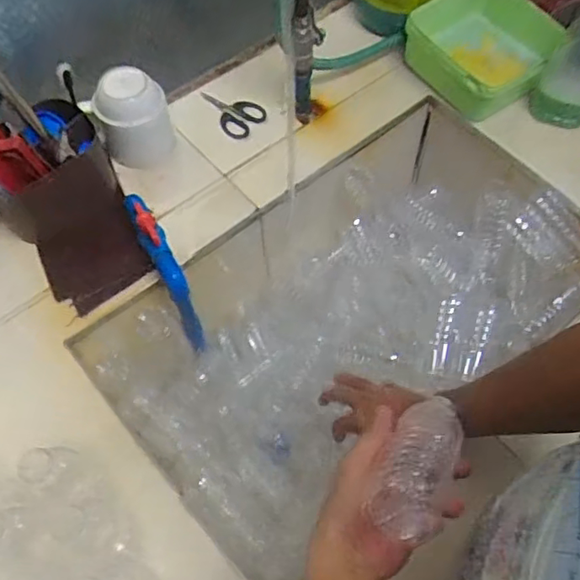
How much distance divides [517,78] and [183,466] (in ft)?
2.517

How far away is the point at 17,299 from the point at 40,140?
0.242 m

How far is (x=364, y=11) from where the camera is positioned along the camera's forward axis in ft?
3.480

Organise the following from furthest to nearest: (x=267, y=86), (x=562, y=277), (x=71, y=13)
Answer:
(x=267, y=86) > (x=562, y=277) > (x=71, y=13)

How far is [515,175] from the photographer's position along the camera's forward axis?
908 mm

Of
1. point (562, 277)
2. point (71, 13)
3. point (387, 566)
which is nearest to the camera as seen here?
point (387, 566)

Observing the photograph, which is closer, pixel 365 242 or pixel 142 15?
pixel 142 15

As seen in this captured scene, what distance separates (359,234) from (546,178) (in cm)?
31.3

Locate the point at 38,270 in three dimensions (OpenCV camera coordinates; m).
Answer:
(-0.359, -0.027, 0.846)

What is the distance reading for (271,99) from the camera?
0.984 m

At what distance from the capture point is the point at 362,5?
1.055 metres

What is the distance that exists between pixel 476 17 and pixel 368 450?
87.9 centimetres

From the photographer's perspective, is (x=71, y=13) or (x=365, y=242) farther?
(x=365, y=242)

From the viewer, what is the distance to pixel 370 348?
0.871 metres

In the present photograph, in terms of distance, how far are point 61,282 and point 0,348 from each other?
0.120m

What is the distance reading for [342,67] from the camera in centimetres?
96.1

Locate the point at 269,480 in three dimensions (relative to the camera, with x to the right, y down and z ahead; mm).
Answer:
(-27, 255, 772)

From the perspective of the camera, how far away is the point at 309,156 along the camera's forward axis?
94.6 cm

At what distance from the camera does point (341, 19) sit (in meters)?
1.071

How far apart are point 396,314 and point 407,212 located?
0.693ft

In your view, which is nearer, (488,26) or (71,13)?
(71,13)

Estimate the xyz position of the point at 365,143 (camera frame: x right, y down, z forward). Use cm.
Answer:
(12.2, -23.4, 95.0)

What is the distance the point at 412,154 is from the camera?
3.277 ft
